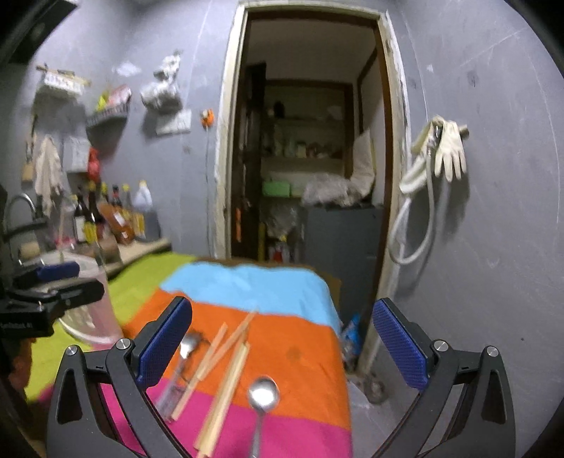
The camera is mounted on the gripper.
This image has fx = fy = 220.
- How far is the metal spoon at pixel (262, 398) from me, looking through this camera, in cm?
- Approximately 18.7 centimeters.
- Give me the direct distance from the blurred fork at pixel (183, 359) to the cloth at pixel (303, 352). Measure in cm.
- ~17.0 centimeters
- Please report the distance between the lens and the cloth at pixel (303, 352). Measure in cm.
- Estimated at 27.7 centimeters.
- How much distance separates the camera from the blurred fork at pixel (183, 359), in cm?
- The camera is 24.1 centimeters from the blurred fork at pixel (183, 359).
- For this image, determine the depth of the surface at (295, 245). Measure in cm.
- Estimated at 171.6 centimeters.
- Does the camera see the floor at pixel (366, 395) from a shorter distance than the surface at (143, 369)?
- No
